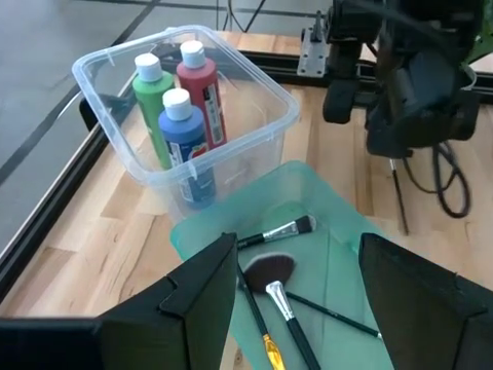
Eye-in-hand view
Operator: If the blue-purple paint bottle at (x=181, y=121) were nudged slightly to the left in the image, would the gap between it and the thin brush at (x=272, y=350) in the photo shrink?
Robot: no
Operator: If the image is rotated 180 degrees, which side of the thin brush at (x=272, y=350) does the blue-purple paint bottle at (x=181, y=121) end up on: right or left?
Robot: right
Operator: Plotting raw top-origin pixel (x, y) centers on a standard y-up chart, which point sits nearer the chart's top, the thin brush at (x=272, y=350) or the blue-purple paint bottle at (x=181, y=121)?
Robot: the thin brush
